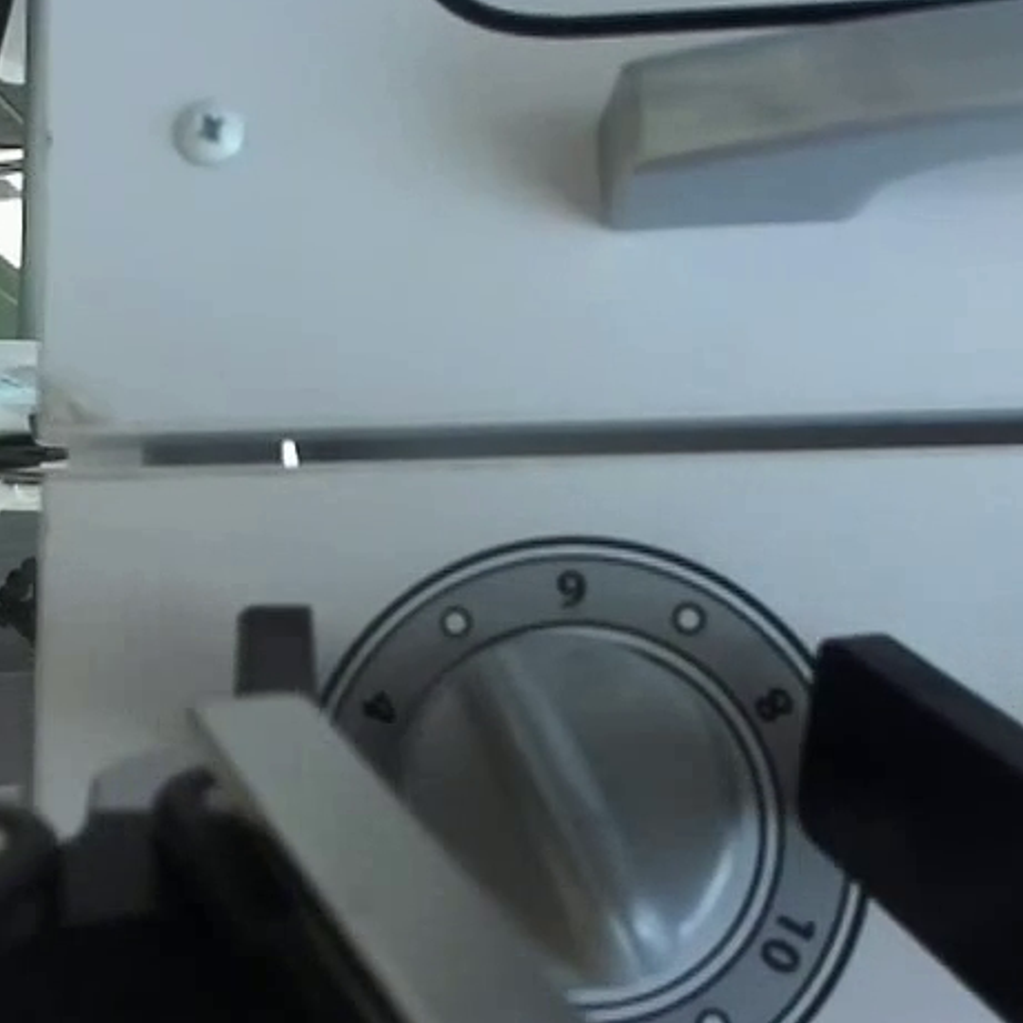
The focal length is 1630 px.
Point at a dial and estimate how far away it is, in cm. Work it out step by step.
Location: (566, 695)
Opposite edges: (464, 564), (827, 988)
Span in the image = sqrt((827 - 464)^2 + (988 - 564)^2) = 558 px
Physical span ≈ 5.6 cm
Depth = focal length * physical span / span in the image = 1630 * 5.6 / 558 = 16.4 cm
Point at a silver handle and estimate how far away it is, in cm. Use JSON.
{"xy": [764, 129], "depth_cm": 15.9}
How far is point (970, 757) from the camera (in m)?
0.128
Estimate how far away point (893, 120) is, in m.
0.154
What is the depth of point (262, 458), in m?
0.184
